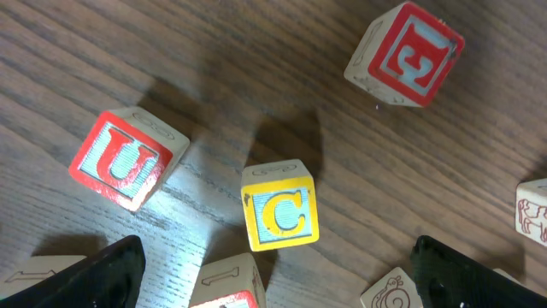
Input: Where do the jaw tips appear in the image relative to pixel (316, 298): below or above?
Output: The jaw tips appear above pixel (316, 298) in the image.
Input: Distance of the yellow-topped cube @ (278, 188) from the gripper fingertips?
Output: Looks like 26 millimetres.
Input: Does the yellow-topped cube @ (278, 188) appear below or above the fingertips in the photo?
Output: In the photo, the yellow-topped cube @ (278, 188) is above the fingertips.
